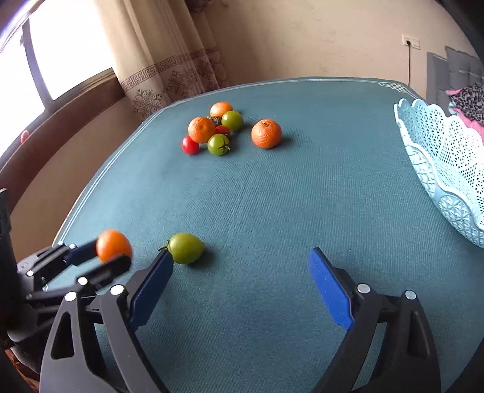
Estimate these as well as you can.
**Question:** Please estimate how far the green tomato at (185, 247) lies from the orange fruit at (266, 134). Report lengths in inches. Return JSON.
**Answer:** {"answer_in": 6.0}

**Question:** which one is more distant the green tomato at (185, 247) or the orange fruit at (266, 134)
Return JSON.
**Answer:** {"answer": "orange fruit"}

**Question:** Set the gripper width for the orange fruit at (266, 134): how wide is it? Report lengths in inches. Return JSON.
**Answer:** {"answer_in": 1.5}

